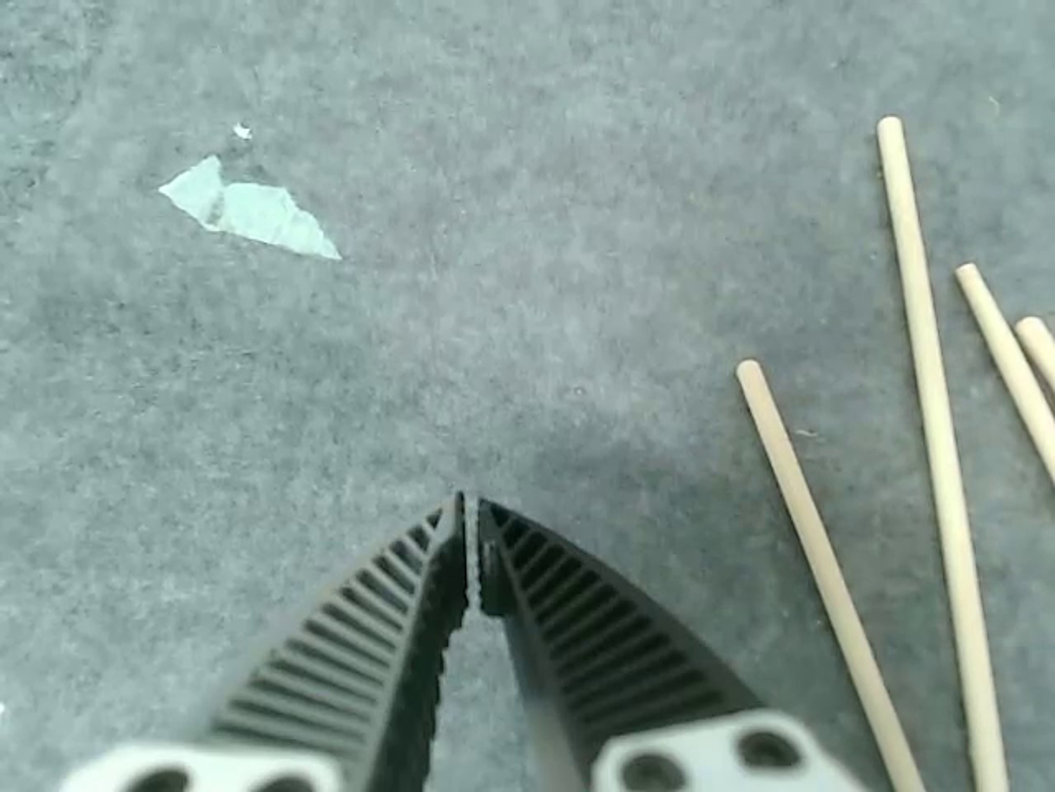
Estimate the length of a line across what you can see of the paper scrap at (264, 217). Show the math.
Physical size ≈ 3.9 cm
Edge pixels: (177, 176), (338, 253)
Apparent size = sqrt((338 - 177)^2 + (253 - 176)^2) = 178 px
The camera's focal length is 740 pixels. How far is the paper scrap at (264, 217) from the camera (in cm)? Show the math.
Depth = focal length * physical size / apparent size = 740 * 3.9 / 178 = 16.2 cm
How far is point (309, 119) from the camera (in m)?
0.168
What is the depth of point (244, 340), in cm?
16.0
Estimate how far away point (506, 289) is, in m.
0.164
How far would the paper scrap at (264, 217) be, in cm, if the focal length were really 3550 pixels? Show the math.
Depth = focal length * physical size / apparent size = 3550 * 3.9 / 178 = 77.8 cm
